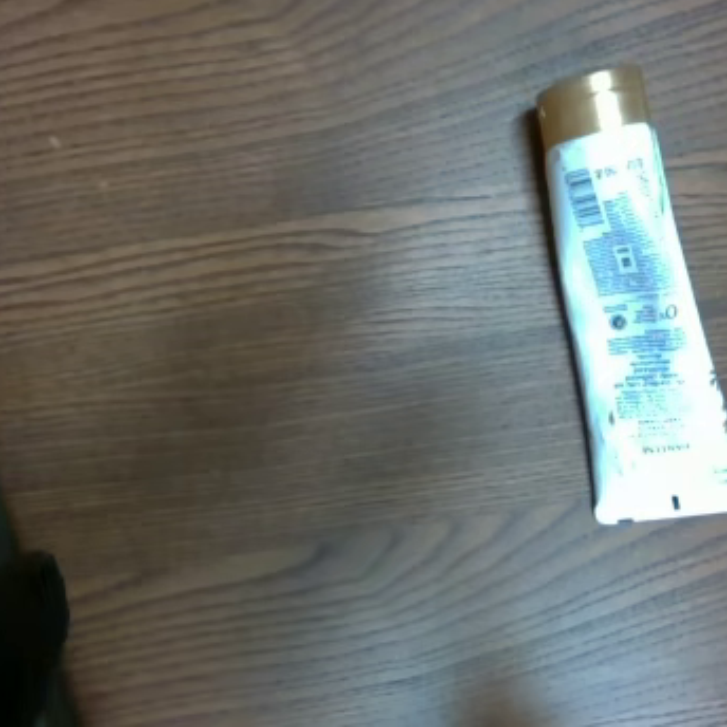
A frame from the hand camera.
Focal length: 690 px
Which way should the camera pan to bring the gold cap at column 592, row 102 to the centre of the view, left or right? Right.
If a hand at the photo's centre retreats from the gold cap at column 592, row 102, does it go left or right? Left.
